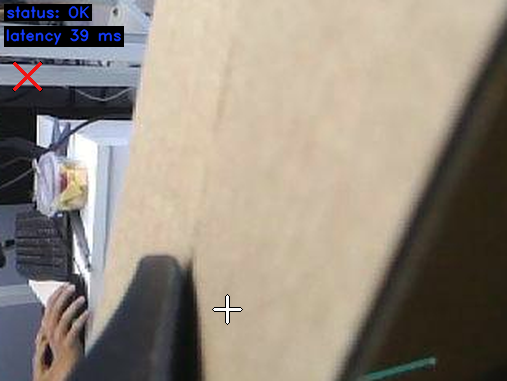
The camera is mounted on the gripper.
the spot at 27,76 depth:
7.4 ft
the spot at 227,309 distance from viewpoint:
0.3 ft
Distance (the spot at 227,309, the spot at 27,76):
7.6 ft
